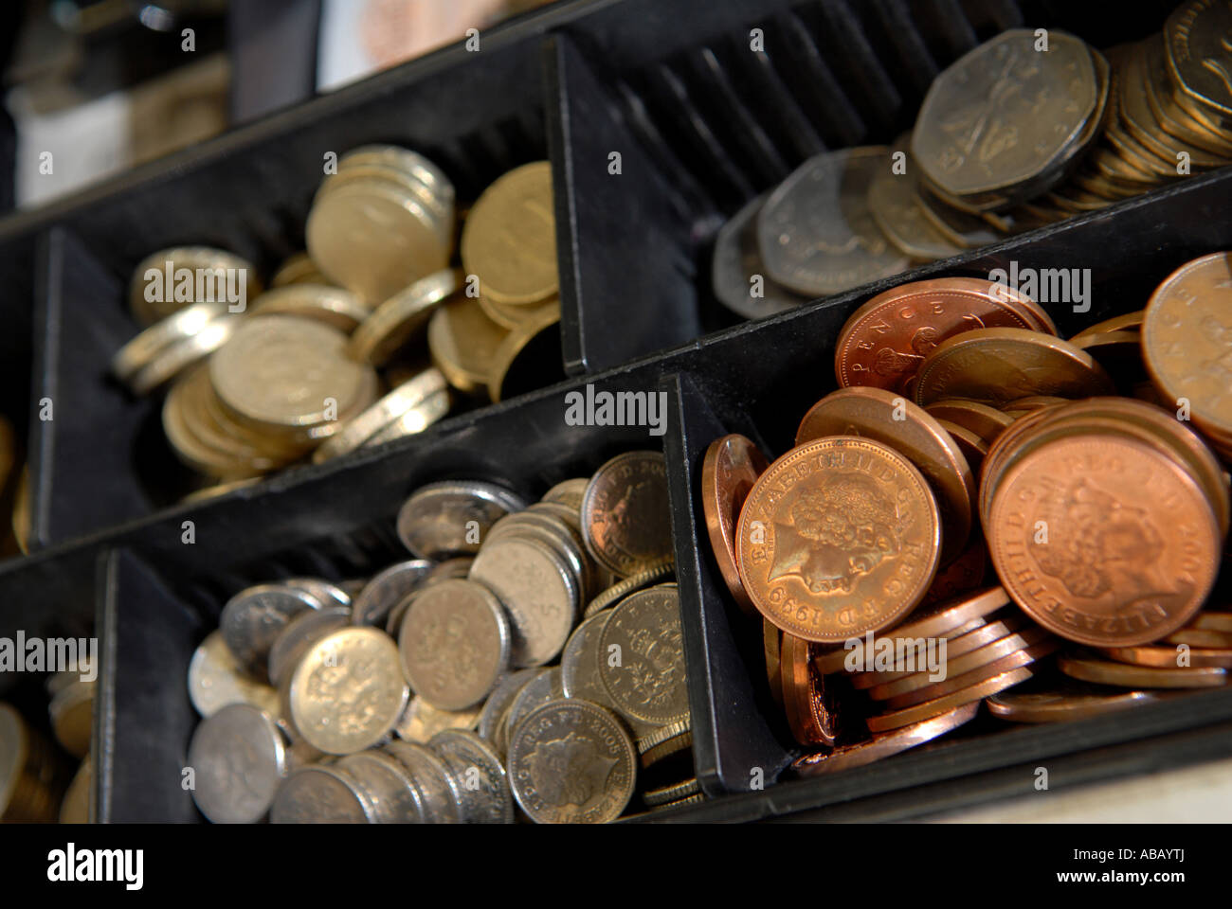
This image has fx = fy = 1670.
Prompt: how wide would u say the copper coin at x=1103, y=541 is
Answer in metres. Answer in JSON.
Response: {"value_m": 0.026}

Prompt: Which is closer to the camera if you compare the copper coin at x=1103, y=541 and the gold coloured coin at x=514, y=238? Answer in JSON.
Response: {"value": "copper coin"}

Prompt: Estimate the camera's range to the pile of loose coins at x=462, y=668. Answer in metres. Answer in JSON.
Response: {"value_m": 0.222}

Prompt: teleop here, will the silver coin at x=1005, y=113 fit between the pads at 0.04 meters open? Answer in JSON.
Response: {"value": true}

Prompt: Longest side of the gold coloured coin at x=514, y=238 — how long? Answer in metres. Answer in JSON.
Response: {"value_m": 0.020}

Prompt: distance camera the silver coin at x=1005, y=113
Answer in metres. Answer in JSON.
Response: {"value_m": 0.223}

